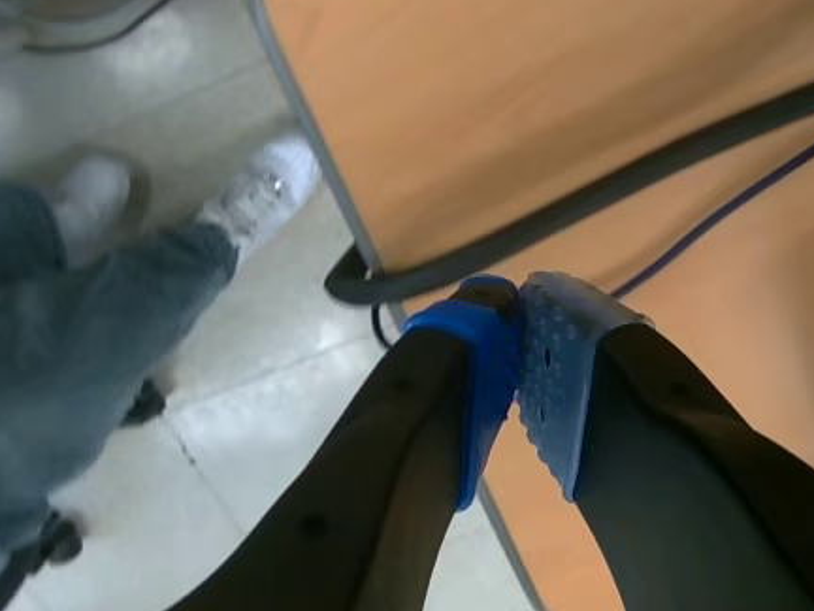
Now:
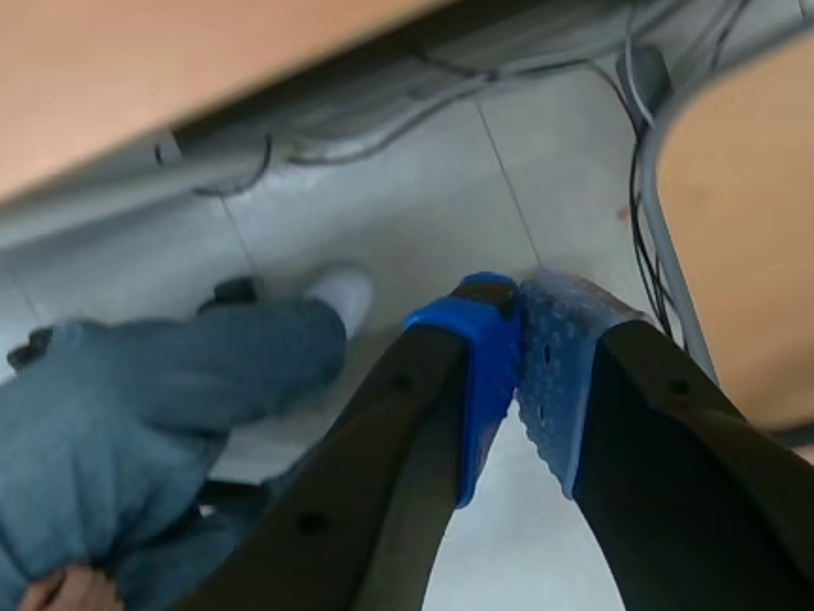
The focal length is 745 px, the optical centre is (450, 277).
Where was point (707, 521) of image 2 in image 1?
on the gripper
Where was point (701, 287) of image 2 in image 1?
[331, 120]
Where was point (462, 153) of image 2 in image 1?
[221, 34]
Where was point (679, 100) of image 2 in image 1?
out of view
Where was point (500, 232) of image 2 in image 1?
[272, 120]
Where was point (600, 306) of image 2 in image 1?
on the gripper
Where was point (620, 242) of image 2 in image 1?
hidden
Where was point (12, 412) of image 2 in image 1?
out of view
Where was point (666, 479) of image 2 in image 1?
on the gripper
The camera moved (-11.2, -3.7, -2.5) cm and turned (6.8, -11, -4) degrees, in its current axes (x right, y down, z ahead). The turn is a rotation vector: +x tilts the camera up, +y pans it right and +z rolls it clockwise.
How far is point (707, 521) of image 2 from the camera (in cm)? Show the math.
In image 1: it moves with the camera, so can't triangulate
Estimated depth ≈ 7.8 cm
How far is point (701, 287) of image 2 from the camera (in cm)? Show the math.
In image 1: (331, 120)
Lens distortion: small
With the camera's turn undone = (331, 120) rotated by (-6.8, 11, 4) degrees = (484, 209)
Shift in x = 484 − 701 = -217 px
Pixels from centre = 484 − 450 = 34 px
Depth = (focal length × move right − pixels from centre × move ahead) ÷ shift = (745 × (-11.2) − 34 × (-2.5)) ÷ (-217) = (-8344 − (-85)) ÷ (-217) = -8259 ÷ (-217) = 38.1 cm
